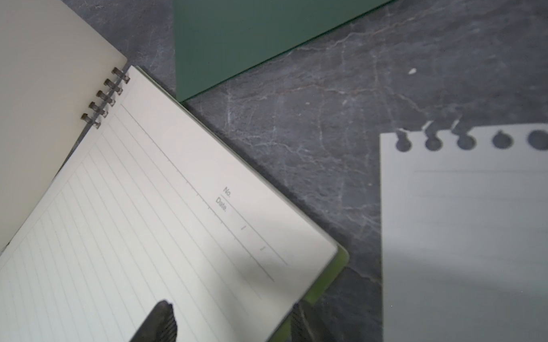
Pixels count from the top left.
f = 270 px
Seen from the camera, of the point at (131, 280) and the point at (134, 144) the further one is the point at (134, 144).
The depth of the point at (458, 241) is 4.0 in.
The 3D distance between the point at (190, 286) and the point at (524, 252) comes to 4.7 in.
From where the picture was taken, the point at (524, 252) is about 3.8 in away.
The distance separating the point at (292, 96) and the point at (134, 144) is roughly 4.0 in.
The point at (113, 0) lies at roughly 9.2 in from the camera.
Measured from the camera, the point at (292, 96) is 5.4 in away.
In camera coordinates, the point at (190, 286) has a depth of 4.8 in.
